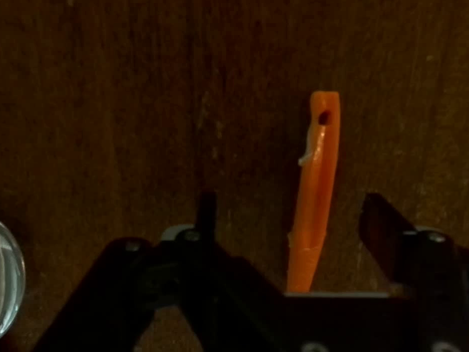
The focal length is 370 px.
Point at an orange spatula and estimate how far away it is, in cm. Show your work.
Position in the image: (318, 186)
Edge pixels: (298, 190), (332, 195)
Apparent span = sqrt((332 - 298)^2 + (195 - 190)^2) = 34 px
True span ≈ 1.7 cm
Distance from the camera = focal length * true span / apparent span = 370 * 1.7 / 34 = 18.5 cm
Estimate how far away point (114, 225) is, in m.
0.186
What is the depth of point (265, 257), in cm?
19.5
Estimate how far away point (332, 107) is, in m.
0.167
